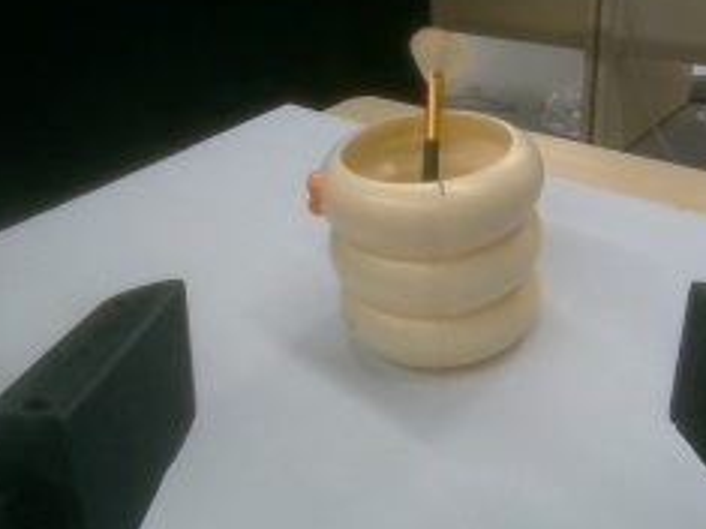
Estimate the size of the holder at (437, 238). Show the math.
True span ≈ 12.6 cm
Edges: (418, 119), (451, 364)
Apparent span = √((451 − 418)² + (364 − 119)²) = 247 px
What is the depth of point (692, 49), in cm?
161.8
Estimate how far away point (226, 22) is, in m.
0.622
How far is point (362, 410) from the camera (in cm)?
30.7
